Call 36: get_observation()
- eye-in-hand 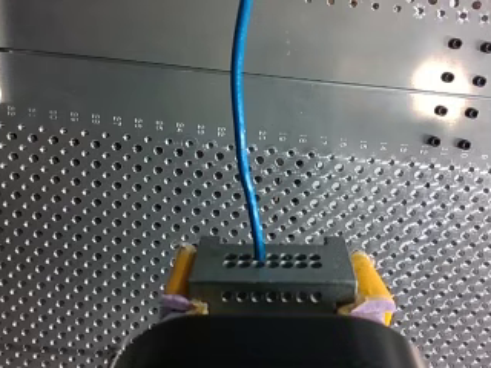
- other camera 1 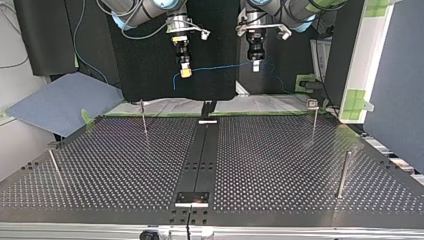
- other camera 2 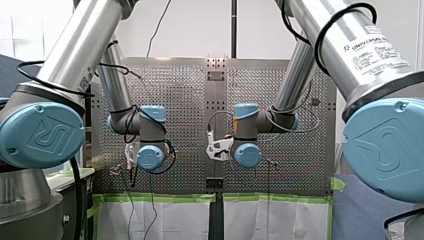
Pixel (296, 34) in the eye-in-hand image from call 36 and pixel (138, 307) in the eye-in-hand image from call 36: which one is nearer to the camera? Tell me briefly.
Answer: It looks like pixel (296, 34) in the eye-in-hand image from call 36 is nearer.
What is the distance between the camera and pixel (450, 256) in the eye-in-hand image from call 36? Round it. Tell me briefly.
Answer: Roughly 49 cm.
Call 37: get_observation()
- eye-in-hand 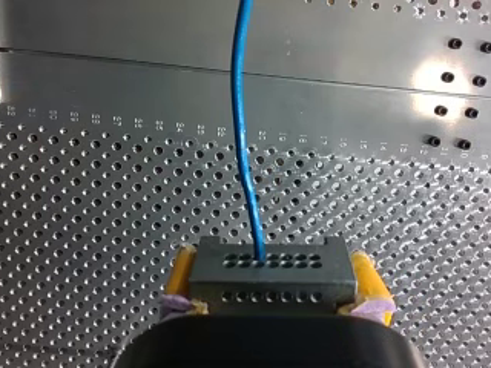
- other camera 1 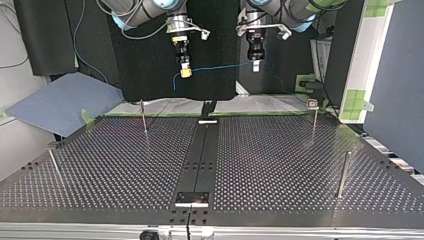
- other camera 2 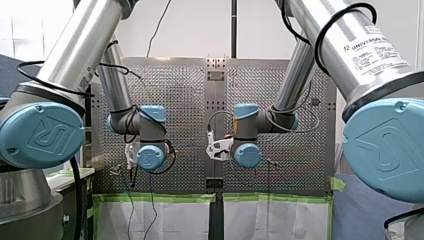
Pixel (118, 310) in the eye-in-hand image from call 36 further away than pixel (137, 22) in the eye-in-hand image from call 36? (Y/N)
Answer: Y.
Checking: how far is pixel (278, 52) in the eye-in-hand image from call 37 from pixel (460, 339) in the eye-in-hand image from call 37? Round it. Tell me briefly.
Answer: It's about 38 cm.
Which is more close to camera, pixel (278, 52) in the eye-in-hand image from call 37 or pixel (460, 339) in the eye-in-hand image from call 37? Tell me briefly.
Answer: Looks like pixel (278, 52) in the eye-in-hand image from call 37.
